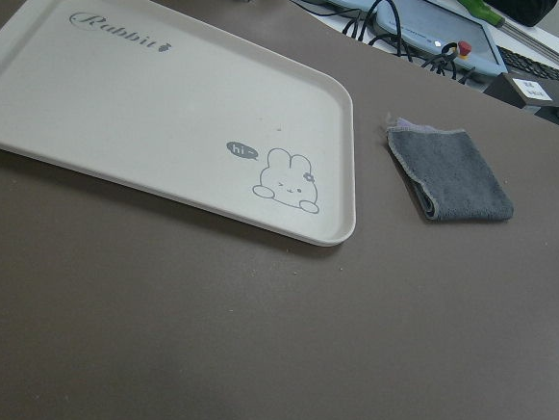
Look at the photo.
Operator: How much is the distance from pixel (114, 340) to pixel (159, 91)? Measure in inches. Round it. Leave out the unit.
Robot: 9
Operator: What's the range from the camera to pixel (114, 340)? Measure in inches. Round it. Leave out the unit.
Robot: 10
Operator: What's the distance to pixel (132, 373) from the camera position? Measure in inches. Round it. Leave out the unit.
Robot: 10
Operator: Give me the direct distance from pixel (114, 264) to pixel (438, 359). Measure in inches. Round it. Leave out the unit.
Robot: 10
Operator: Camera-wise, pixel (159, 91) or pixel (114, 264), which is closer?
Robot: pixel (114, 264)
